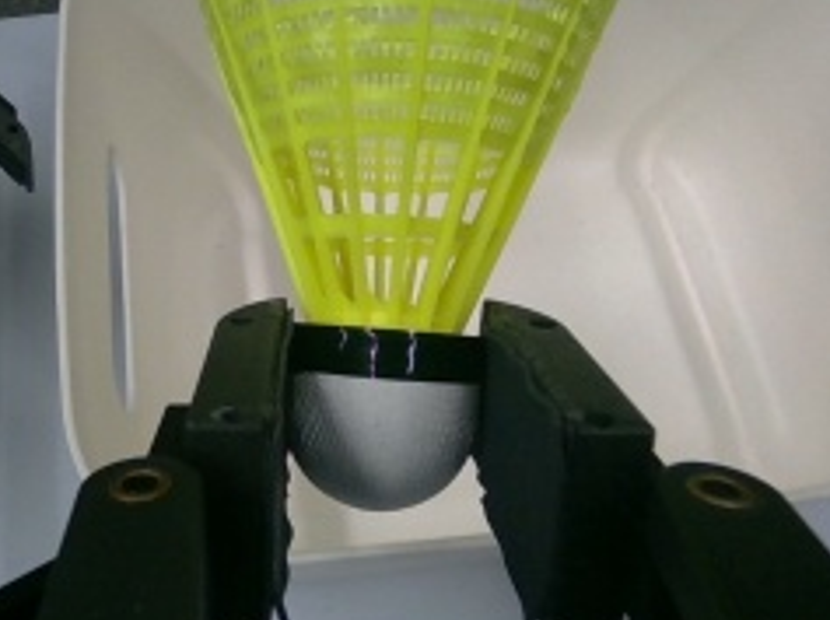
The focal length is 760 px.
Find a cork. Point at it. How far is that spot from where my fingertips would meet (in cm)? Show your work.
Where the fingertips would meet: at (367, 348), depth ≈ 11.2 cm
Cork: at (383, 443), depth ≈ 9.2 cm
Ahead = object depth − fingertip depth = 9.2 − 11.2 = -2.0 cm
Right of the fingertips ≈ 0.0 cm
Down from the fingertips ≈ 1.0 cm
Total distance = √(ahead² + right² + down²) = √((-2.0)² + 0.0² + 1.0²) = 2.2 cm
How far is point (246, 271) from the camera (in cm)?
32.5
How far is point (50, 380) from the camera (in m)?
0.312
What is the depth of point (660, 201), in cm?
33.6
